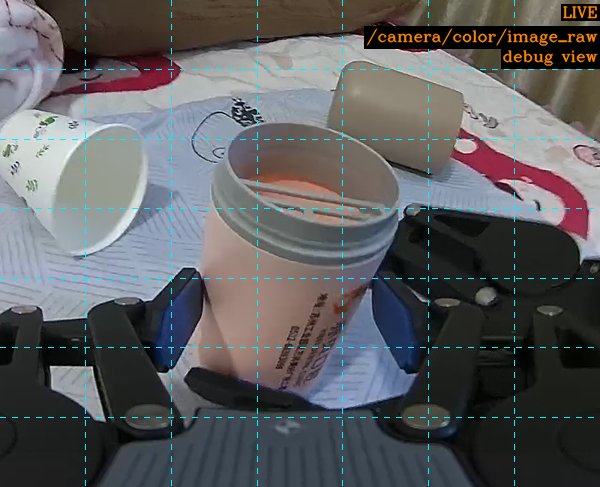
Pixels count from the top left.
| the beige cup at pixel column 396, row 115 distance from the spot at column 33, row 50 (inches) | 11.8 |
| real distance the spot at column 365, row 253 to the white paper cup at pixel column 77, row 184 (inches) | 6.4 |
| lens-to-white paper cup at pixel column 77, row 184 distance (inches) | 8.7 |
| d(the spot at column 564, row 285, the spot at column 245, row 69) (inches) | 18.5 |
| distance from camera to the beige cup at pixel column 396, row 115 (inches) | 14.2 |
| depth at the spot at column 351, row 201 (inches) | 5.5 |
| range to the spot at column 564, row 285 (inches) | 6.0 |
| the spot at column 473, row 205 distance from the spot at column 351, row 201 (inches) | 11.0 |
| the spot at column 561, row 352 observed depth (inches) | 3.5 |
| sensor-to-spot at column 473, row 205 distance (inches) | 15.1 |
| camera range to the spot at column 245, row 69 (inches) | 20.9 |
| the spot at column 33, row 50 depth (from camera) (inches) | 12.1 |
